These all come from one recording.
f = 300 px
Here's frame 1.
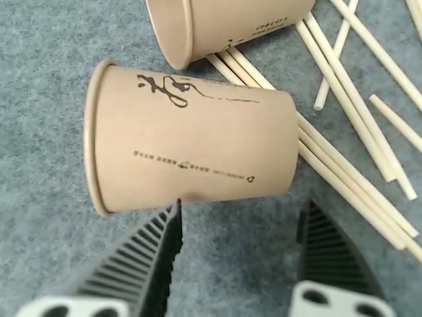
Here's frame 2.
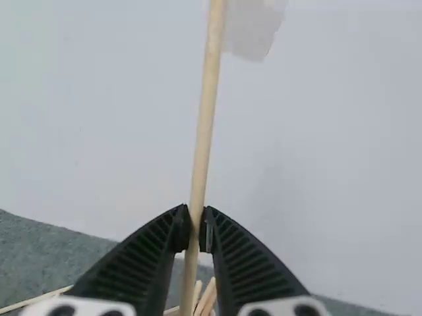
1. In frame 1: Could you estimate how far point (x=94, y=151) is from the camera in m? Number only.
0.115
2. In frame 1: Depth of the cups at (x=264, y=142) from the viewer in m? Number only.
0.128
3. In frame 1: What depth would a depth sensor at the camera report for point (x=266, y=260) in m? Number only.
0.163
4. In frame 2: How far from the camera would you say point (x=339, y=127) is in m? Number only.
0.355
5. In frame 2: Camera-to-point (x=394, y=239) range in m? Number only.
0.429
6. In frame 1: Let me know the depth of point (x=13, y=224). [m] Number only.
0.176
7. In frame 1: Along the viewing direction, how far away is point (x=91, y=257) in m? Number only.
0.169
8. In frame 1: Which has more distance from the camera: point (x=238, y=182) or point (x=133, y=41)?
point (x=133, y=41)
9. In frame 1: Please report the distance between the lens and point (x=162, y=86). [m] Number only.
0.126
